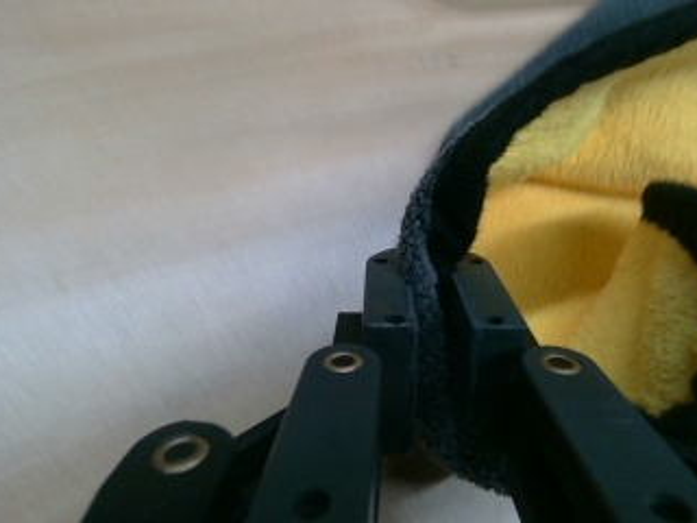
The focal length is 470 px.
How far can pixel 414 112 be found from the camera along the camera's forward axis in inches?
6.38

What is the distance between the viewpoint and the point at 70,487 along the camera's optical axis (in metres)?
0.100

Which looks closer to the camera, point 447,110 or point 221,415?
point 221,415

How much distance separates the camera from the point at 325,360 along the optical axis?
0.072 m

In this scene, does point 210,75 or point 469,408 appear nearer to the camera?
point 469,408

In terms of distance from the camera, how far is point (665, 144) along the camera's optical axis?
174mm

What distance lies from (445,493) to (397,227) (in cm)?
7.4

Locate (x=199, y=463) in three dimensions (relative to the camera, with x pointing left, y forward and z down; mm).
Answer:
(18, 58, 24)

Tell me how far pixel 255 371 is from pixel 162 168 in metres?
0.065

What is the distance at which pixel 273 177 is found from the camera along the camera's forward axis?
0.465 feet

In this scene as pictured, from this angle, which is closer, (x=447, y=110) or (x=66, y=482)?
(x=66, y=482)

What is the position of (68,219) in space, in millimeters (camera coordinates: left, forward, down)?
(72, 127, -11)

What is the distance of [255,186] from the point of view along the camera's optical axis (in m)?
0.139

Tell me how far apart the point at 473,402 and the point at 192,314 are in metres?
0.074

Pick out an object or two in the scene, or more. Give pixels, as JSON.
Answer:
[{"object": "cloth", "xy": [678, 205]}]

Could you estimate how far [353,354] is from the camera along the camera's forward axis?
2.91 inches

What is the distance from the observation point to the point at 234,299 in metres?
0.124

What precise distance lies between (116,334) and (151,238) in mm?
26
